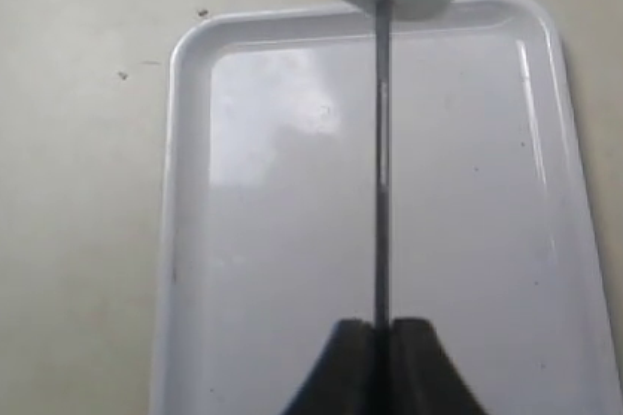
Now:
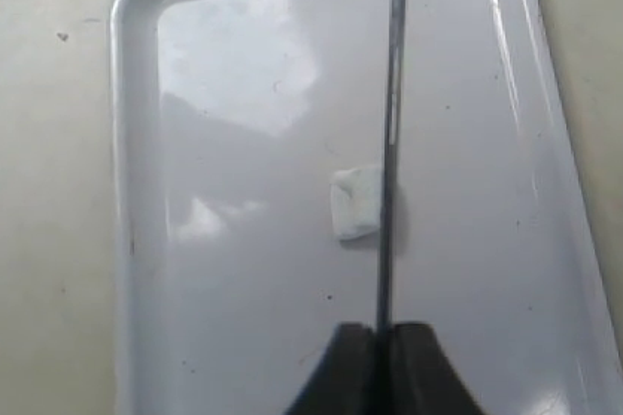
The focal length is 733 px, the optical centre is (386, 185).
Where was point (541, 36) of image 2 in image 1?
[567, 110]
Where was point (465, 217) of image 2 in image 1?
[487, 272]
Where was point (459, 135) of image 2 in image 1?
[486, 195]
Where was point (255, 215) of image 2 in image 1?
[290, 255]
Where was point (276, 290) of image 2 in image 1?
[305, 328]
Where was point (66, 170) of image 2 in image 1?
[116, 200]
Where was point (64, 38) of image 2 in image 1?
[124, 77]
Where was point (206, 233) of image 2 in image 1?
[243, 269]
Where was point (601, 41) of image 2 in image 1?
[621, 117]
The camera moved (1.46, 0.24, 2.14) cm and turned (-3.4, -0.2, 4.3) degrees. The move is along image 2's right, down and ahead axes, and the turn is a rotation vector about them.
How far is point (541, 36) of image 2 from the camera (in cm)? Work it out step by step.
Match in image 1: (567, 110)
Lens distortion: small
Corrected for the turn = (567, 110) rotated by (3.4, 0.2, -4.3) degrees = (563, 52)
Parallax in x = 563 - 541 = 22 px
Pixels from centre = 563 - 386 = 177 px
Depth = (focal length * move right - pixels from centre * move ahead) / parallax = (733 * 1.46 - 177 * 2.14) / 22 = (1070.18 - 378.78) / 22 = 691.4 / 22 = 31.4 cm
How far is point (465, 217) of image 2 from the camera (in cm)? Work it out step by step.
Match in image 1: (487, 272)
Lens distortion: small
Corrected for the turn = (487, 272) rotated by (3.4, 0.2, -4.3) degrees = (494, 220)
Parallax in x = 494 - 465 = 29 px
Pixels from centre = 494 - 386 = 108 px
Depth = (focal length * move right - pixels from centre * move ahead) / parallax = (733 * 1.46 - 108 * 2.14) / 29 = (1070.18 - 231.12) / 29 = 839.06 / 29 = 28.9 cm
